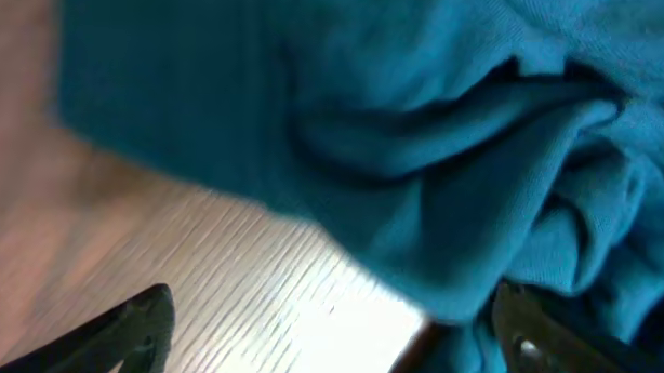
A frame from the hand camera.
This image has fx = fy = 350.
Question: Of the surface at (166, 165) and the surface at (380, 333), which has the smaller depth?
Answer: the surface at (166, 165)

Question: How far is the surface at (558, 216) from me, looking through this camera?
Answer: 0.130 metres

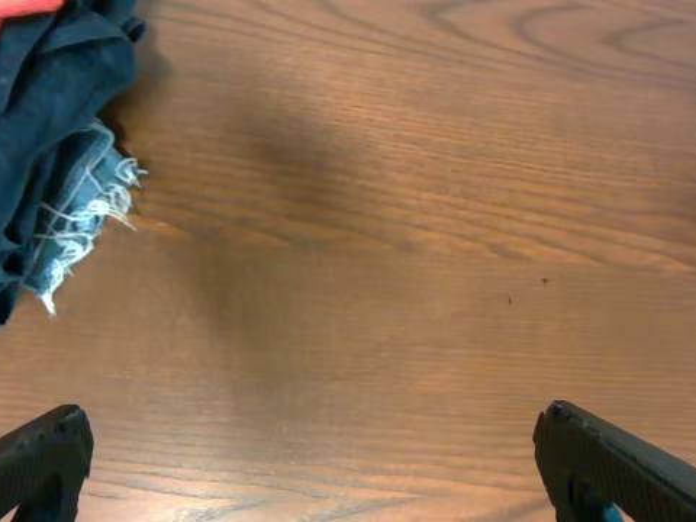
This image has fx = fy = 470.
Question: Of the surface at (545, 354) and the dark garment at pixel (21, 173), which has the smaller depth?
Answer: the dark garment at pixel (21, 173)

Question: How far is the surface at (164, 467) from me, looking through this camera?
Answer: 0.301 metres

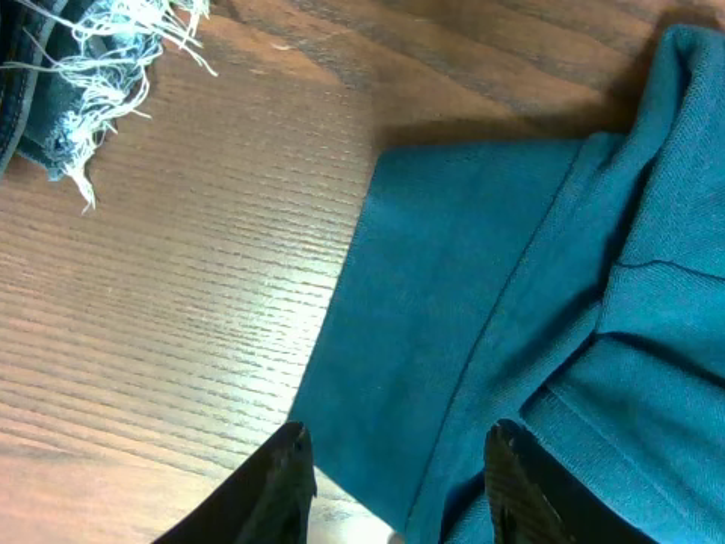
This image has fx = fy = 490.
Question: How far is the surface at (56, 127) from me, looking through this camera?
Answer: 0.176 metres

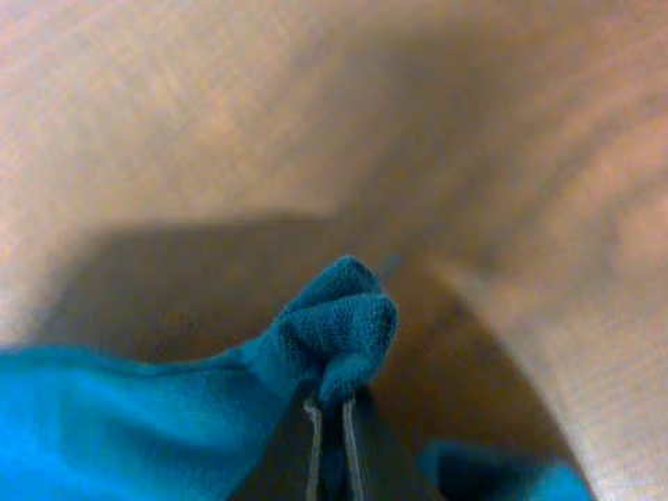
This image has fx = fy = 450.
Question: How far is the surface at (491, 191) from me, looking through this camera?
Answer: 0.155 metres

